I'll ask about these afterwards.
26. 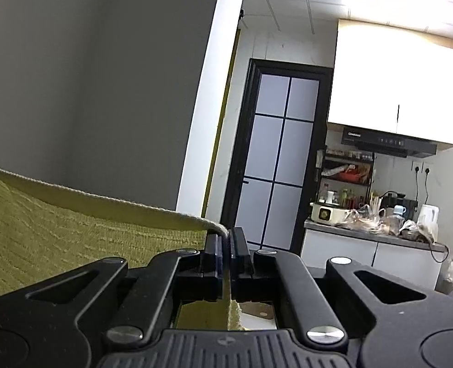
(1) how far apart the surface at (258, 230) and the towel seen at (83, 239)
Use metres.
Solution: 2.73 meters.
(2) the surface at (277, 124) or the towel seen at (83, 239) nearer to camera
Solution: The towel seen at (83, 239).
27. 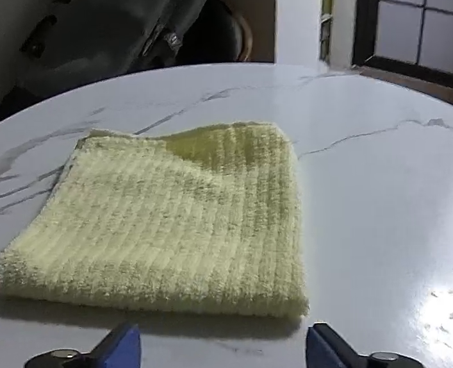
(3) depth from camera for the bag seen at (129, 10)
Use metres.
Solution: 0.84 meters.
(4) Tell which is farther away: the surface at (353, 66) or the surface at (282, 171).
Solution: The surface at (353, 66).
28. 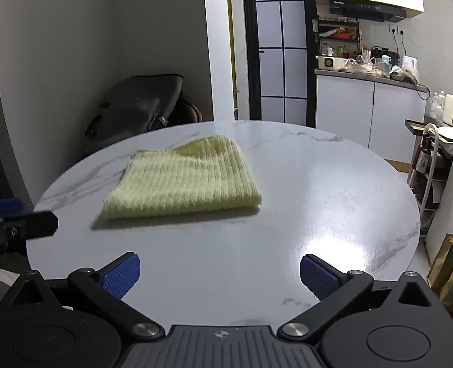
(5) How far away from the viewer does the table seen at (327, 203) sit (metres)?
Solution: 0.28 meters.
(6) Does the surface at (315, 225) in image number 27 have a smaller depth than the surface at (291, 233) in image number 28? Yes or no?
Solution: No.
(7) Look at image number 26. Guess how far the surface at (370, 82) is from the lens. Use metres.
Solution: 2.15 meters.
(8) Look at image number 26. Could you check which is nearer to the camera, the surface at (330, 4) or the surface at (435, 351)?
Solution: The surface at (435, 351).
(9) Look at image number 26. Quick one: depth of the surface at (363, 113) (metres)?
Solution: 2.18 meters.
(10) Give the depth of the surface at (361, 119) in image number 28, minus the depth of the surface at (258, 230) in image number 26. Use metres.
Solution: -0.99 meters.
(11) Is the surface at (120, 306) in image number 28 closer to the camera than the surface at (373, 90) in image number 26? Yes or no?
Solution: Yes.
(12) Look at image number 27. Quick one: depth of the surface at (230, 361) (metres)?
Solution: 0.22 meters.
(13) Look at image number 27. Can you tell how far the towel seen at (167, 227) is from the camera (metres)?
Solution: 0.29 meters.
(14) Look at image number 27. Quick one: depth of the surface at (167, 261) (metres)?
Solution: 0.26 meters.
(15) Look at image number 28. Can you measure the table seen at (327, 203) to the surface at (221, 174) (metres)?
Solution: 0.14 meters.
